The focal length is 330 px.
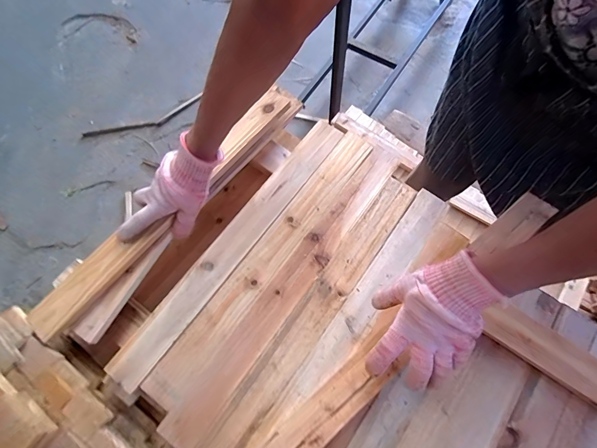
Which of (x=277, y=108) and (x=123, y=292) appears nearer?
(x=123, y=292)

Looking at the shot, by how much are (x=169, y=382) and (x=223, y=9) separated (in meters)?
2.542

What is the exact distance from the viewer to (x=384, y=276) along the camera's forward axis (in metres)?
0.499

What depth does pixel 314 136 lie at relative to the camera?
57.0cm

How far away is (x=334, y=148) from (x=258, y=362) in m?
0.352

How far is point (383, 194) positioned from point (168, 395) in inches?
16.73

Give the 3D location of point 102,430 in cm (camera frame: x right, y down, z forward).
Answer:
(-23.8, 25.1, 40.7)

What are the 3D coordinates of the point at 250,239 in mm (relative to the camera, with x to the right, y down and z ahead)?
(-73, 24, 510)

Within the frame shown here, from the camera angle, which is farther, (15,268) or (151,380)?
(15,268)

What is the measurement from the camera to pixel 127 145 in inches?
78.54

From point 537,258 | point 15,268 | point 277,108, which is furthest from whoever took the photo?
point 15,268

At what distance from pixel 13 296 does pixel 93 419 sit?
169.6cm

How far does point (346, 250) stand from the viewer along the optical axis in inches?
20.08

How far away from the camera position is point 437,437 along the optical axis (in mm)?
428

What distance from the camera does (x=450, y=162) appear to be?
0.626 meters

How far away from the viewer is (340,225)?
0.523 metres

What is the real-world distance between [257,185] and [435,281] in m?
0.347

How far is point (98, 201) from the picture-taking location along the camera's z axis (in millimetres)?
1865

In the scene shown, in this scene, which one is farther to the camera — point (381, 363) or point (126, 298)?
point (126, 298)

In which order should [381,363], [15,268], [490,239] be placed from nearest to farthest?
[381,363] → [490,239] → [15,268]

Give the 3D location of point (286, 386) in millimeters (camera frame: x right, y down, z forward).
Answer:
(-16, 218, 448)

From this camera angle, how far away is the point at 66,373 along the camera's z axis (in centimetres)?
43.5

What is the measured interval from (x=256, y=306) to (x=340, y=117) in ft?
3.018
